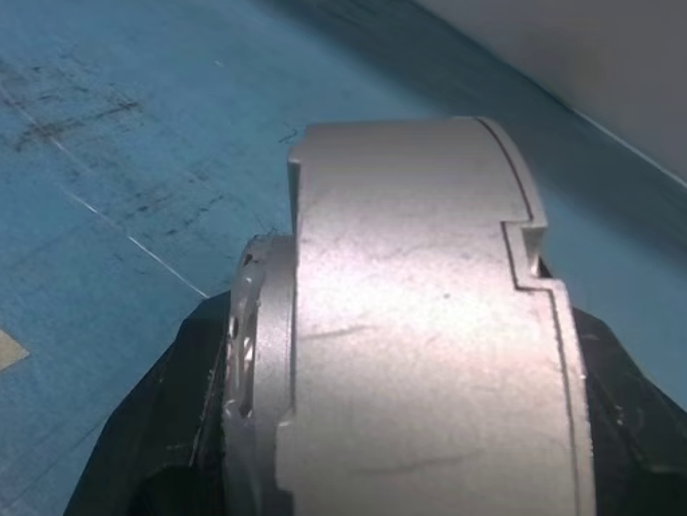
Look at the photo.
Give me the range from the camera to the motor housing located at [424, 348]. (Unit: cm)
6.1 cm
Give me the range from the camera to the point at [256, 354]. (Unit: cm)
6.7 cm
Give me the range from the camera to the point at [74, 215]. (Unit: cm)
15.4 cm
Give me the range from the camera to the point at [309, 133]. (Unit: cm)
8.0 cm
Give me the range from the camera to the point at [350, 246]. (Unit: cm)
6.6 cm
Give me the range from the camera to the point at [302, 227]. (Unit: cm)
6.7 cm
